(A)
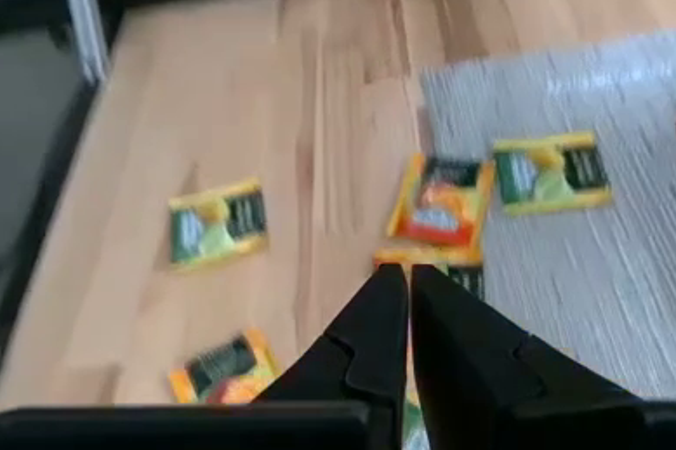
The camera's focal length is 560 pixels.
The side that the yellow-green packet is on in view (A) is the right.
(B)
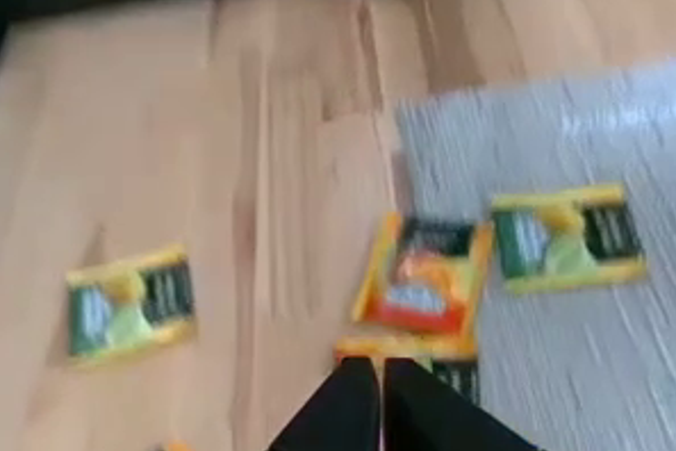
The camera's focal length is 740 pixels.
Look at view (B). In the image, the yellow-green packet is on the right.
